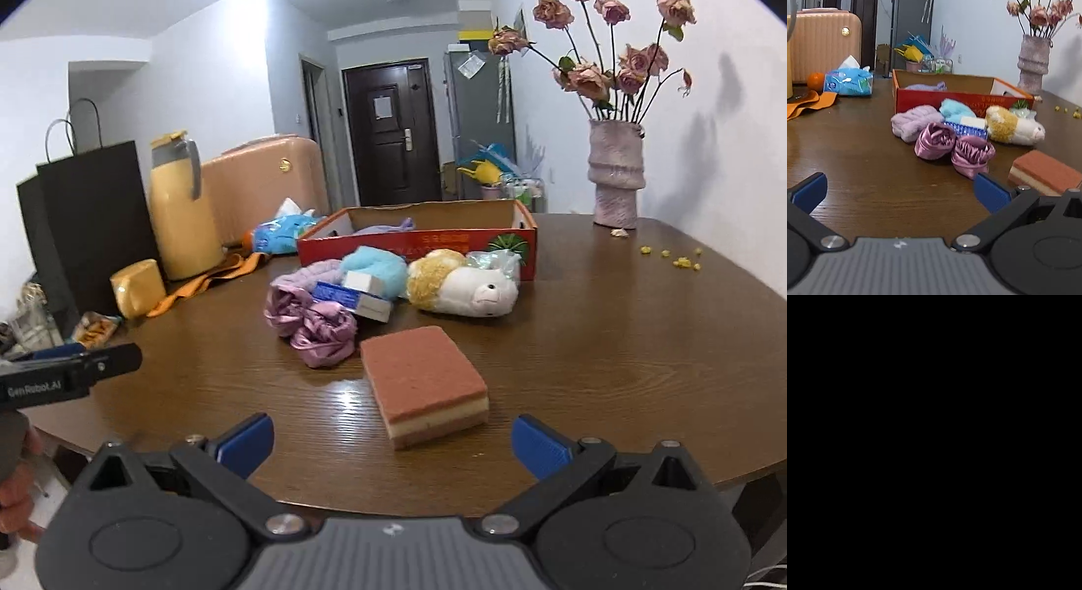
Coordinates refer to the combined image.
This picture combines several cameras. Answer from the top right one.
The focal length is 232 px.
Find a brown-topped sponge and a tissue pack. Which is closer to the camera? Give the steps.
Brown-topped sponge: at (1046, 172), depth ≈ 25.8 cm
Tissue pack: at (848, 81), depth ≈ 60.3 cm
Depths: 25.8 < 60.3
Answer: brown-topped sponge
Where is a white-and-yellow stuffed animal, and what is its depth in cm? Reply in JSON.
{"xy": [1014, 125], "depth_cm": 38.3}
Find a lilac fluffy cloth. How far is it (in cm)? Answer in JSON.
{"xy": [913, 121], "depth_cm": 39.0}
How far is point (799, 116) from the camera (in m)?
0.47
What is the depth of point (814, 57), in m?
0.67
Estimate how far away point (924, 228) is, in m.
0.22
